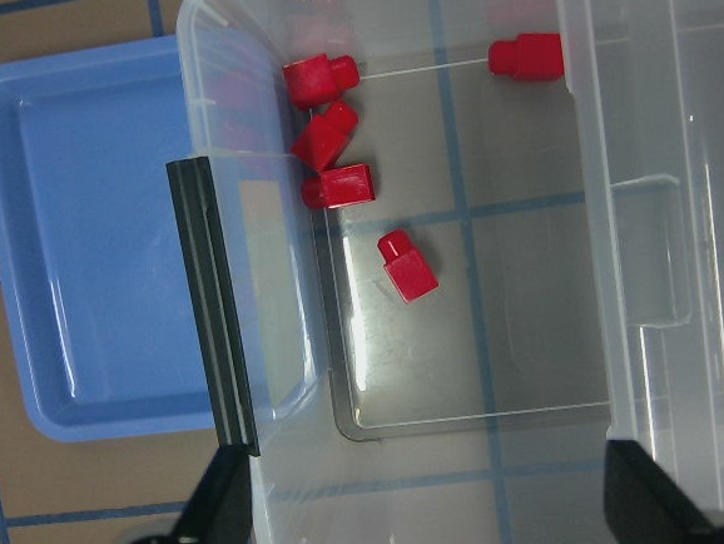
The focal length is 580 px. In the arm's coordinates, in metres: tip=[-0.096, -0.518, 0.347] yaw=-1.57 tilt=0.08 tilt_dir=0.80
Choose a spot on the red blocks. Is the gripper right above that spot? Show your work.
Red blocks: at (407, 263)
Where the gripper would land: (419, 293)
Error right in the image: about -0.009 m
Error up in the image: about 0.025 m
Image right, in the arm's axes = (cos(yaw), sin(yaw)) = (cos(-1.57), sin(-1.57)) = (0.001, -1.000)
Image up, in the arm's axes = (-sin(yaw), cos(yaw)) = (1.000, 0.001)
Move = error right * image right + error up * image up = -0.009 * (0.001, -1.000) + 0.025 * (1.000, 0.001) = (0.025, 0.009) m
Goal = tip + move = (-0.096, -0.518) + (0.025, 0.009) = (-0.071, -0.509) m
Length of the move = sqrt(0.025^2 + 0.009^2) = 0.027 m
Lined up (within 0.02 m)? 0.027 >= 0.02, so no
